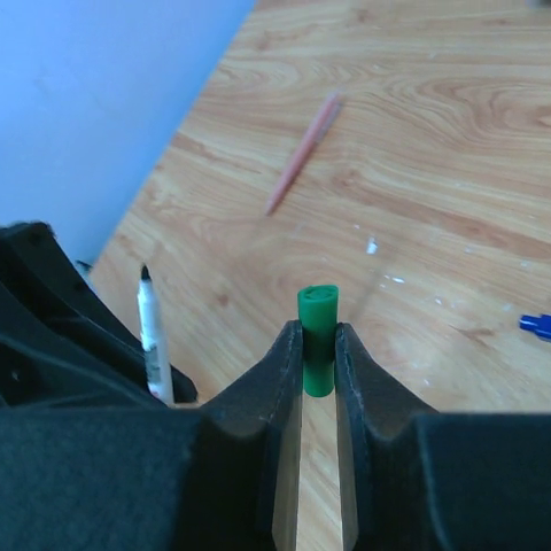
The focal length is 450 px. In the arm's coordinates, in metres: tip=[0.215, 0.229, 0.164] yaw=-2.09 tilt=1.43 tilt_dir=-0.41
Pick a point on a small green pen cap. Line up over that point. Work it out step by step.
Small green pen cap: pixel (318, 301)
Spot straight below the gripper: (469, 416)
Error right in the image ≈ 0.016 m, ignoring height (the point only appears left of the landing spot because of the viewpoint)
Error up in the image ≈ 0.001 m
Image right, in the arm's axes = (cos(yaw), sin(yaw)) = (cos(-2.09), sin(-2.09)) = (-0.496, -0.868)
Image up, in the arm's axes = (-sin(yaw), cos(yaw)) = (0.868, -0.496)
Move = error right * image right + error up * image up = 0.016 * (-0.496, -0.868) + 0.001 * (0.868, -0.496) = (-0.007, -0.014) m
Target = tip + move = (0.215, 0.229) + (-0.007, -0.014) = (0.208, 0.215) m
Length of the move = sqrt((-0.007)^2 + (-0.014)^2) = 0.016 m
Lined up already (within 0.02 m)? 0.016 < 0.02, so yes
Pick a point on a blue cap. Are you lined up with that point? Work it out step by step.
Blue cap: pixel (550, 327)
Spot straight below the gripper: (469, 416)
Error right in the image ≈ 0.056 m
Error up in the image ≈ 0.037 m
Image right, in the arm's axes = (cos(yaw), sin(yaw)) = (cos(-2.09), sin(-2.09)) = (-0.496, -0.868)
Image up, in the arm's axes = (-sin(yaw), cos(yaw)) = (0.868, -0.496)
Move = error right * image right + error up * image up = 0.056 * (-0.496, -0.868) + 0.037 * (0.868, -0.496) = (0.004, -0.067) m
Target = tip + move = (0.215, 0.229) + (0.004, -0.067) = (0.219, 0.162) m
Length of the move = sqrt(0.004^2 + (-0.067)^2) = 0.067 m
Lined up (within 0.02 m)? 0.067 >= 0.02, so no
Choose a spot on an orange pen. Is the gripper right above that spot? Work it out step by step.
Orange pen: pixel (328, 111)
Spot straight below the gripper: (469, 416)
Error right in the image ≈ -0.092 m
Error up in the image ≈ 0.309 m
Image right, in the arm's axes = (cos(yaw), sin(yaw)) = (cos(-2.09), sin(-2.09)) = (-0.496, -0.868)
Image up, in the arm's axes = (-sin(yaw), cos(yaw)) = (0.868, -0.496)
Move = error right * image right + error up * image up = -0.092 * (-0.496, -0.868) + 0.309 * (0.868, -0.496) = (0.314, -0.073) m
Target = tip + move = (0.215, 0.229) + (0.314, -0.073) = (0.529, 0.156) m
Length of the move = sqrt(0.314^2 + (-0.073)^2) = 0.322 m
Lined up (within 0.02 m)? 0.322 >= 0.02, so no
